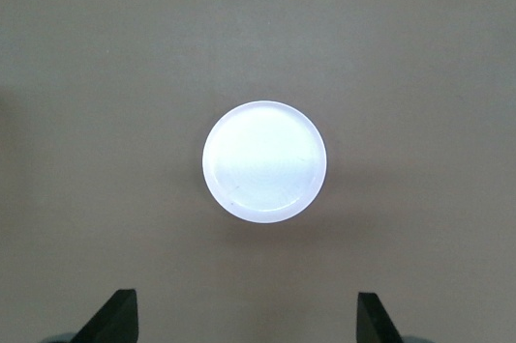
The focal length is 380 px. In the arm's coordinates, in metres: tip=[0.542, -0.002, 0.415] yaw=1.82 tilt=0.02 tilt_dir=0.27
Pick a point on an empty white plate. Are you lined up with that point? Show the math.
Empty white plate: at (263, 163)
Going straight down, the gripper lands at: (265, 168)
Offset right in the picture: about -0.003 m
Offset up in the picture: about 0.007 m
Picture right, in the arm's axes = (cos(yaw), sin(yaw)) = (cos(1.82), sin(1.82)) = (-0.247, 0.969)
Picture up, in the arm's axes = (-sin(yaw), cos(yaw)) = (-0.969, -0.247)
Move = offset right * picture right + offset up * picture up = -0.003 * (-0.247, 0.969) + 0.007 * (-0.969, -0.247) = (-0.006, -0.005) m
Goal = tip + move = (0.542, -0.002) + (-0.006, -0.005) = (0.536, -0.007) m
Length of the move = sqrt((-0.006)^2 + (-0.005)^2) = 0.008 m
Lined up (within 0.02 m)? 0.008 < 0.02, so yes
